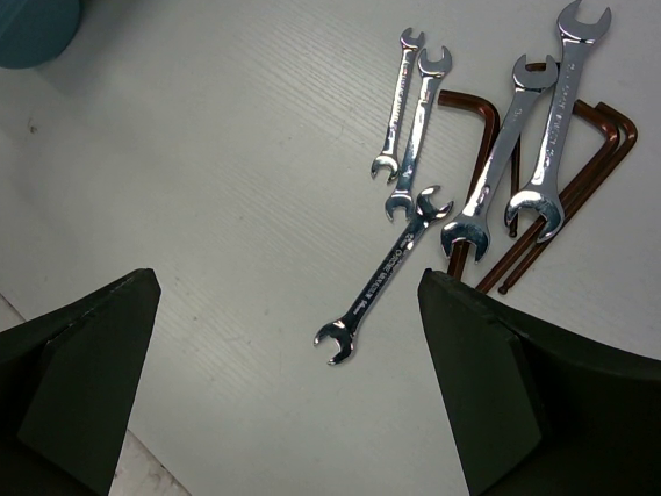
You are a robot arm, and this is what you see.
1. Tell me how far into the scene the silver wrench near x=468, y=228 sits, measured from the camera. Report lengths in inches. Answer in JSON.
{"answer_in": 12.2}
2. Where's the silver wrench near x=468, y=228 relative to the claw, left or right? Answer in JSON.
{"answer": "right"}
